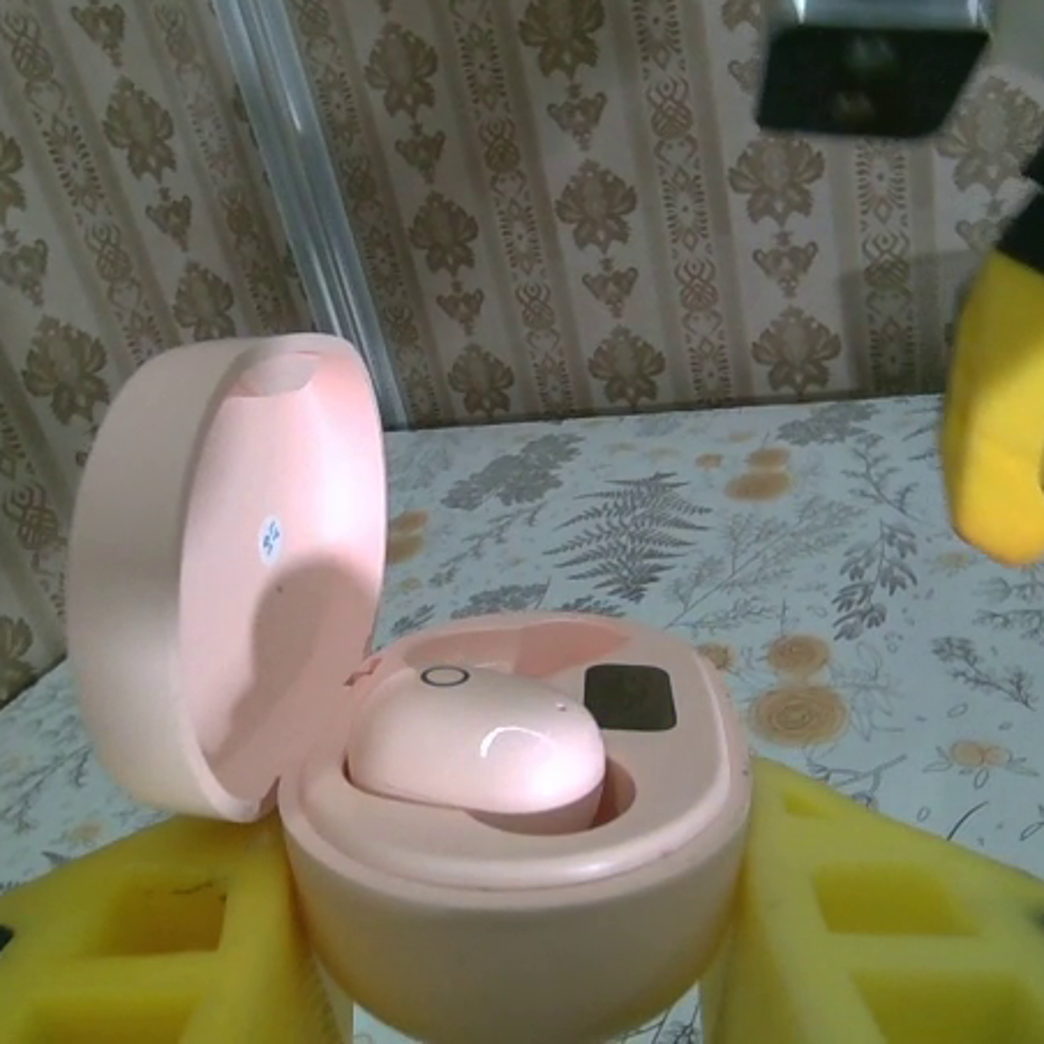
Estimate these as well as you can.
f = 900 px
1. At what distance from the camera does the pink charging case near (232, 511) appear? No need to be exact. Say it as you would aloud.
eight centimetres
2. Determine the length of the pink earbud near (483, 742). No need to be exact. Say it as you would aloud.
two centimetres
3. need distance the pink earbud near (483, 742) to the small white sticker near (273, 537)
No need to be exact. Say it as you would aloud.
three centimetres
